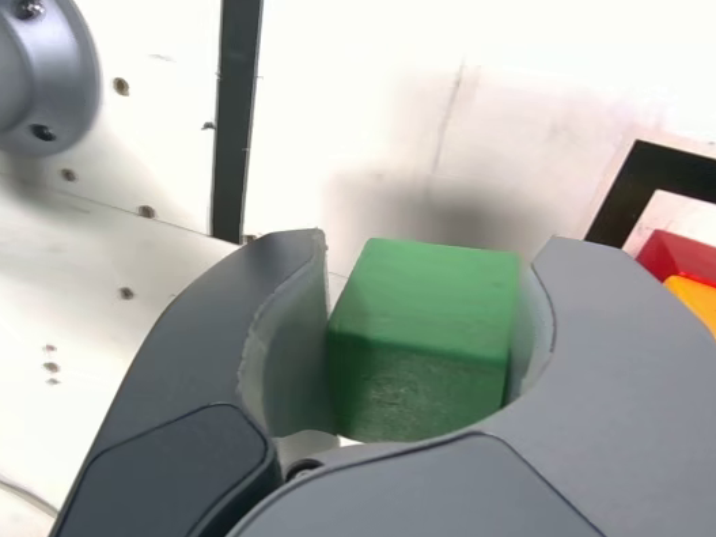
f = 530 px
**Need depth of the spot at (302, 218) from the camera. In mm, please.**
Somewhere near 284 millimeters.

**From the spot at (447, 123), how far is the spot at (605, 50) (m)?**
0.067 meters or so.

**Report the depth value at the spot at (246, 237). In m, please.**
Approximately 0.297 meters.

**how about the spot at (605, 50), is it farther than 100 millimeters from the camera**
Yes.

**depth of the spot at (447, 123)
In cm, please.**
Somewhere near 24.5 centimeters.

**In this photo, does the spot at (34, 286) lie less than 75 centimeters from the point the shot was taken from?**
Yes.

